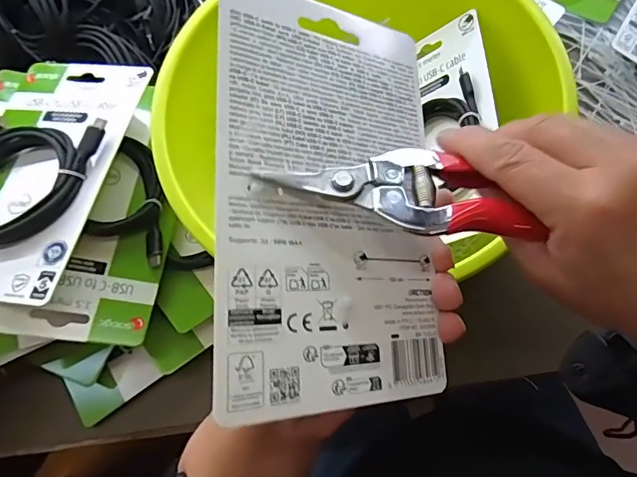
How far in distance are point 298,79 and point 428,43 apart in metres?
0.218

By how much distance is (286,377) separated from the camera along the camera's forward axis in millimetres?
178

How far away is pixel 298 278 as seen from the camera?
0.619 ft

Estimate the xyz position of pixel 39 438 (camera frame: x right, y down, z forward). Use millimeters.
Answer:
(-198, 147, 397)

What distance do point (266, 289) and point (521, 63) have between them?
0.270 meters

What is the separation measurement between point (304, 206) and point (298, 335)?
0.169ft

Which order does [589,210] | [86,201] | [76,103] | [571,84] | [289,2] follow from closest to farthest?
1. [589,210]
2. [289,2]
3. [571,84]
4. [86,201]
5. [76,103]

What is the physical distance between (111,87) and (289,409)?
0.957 feet

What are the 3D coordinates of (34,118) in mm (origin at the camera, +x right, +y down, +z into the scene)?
(-195, -86, 377)

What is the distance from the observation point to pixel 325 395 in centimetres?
18.3

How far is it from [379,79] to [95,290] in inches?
9.42

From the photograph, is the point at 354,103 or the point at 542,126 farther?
the point at 354,103

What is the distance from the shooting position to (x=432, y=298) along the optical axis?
0.700 feet

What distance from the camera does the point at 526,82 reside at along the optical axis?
1.078 feet

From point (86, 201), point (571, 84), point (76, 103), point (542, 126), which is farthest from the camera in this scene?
point (76, 103)

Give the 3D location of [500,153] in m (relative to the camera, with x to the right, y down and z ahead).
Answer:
(0.074, -0.035, 0.181)

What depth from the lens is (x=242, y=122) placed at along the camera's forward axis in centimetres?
19.5

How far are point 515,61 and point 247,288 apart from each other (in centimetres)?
27.8

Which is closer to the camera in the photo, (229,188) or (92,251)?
(229,188)

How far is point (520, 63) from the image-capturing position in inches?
13.01

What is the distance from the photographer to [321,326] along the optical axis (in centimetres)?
18.8

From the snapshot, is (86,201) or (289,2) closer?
(289,2)

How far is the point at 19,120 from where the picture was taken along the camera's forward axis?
37.7 cm
